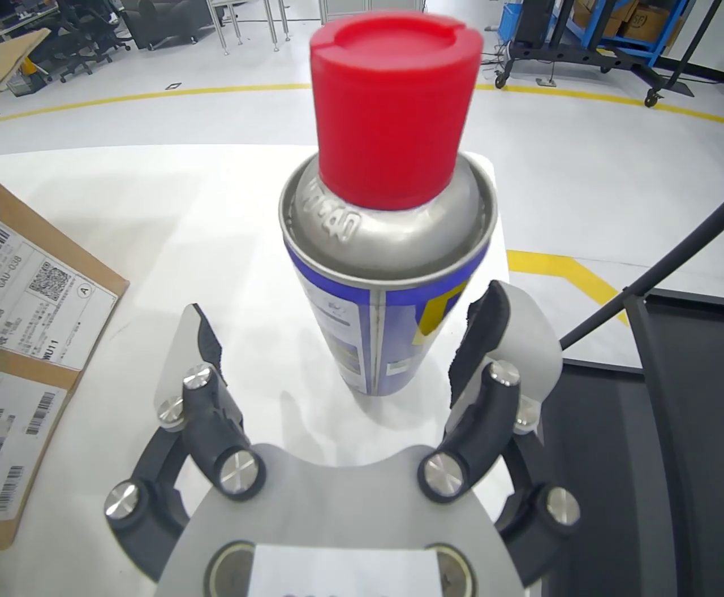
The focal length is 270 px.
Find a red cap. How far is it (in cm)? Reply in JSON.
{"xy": [393, 79], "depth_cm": 4.1}
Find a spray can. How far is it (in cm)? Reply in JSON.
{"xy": [388, 218], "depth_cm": 6.3}
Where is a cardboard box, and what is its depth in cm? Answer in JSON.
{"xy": [59, 297], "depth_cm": 20.8}
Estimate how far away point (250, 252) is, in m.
0.28
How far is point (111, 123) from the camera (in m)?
1.98
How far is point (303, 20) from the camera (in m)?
2.90
